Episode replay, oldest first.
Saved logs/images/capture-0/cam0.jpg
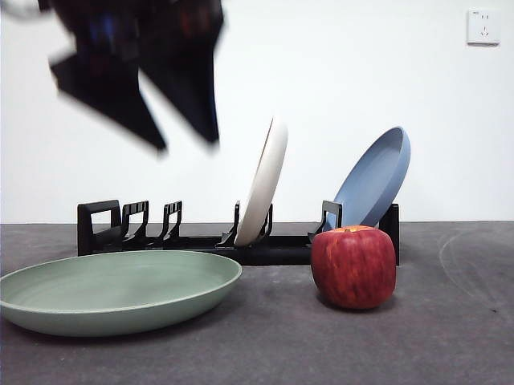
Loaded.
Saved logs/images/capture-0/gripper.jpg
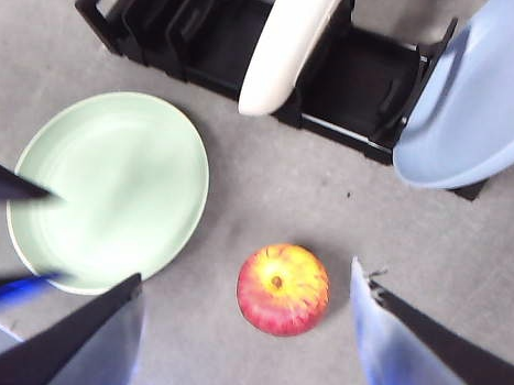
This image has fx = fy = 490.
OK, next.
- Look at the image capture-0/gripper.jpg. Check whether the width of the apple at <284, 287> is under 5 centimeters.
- No
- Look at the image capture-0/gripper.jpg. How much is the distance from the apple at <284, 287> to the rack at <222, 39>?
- 28.0 centimeters
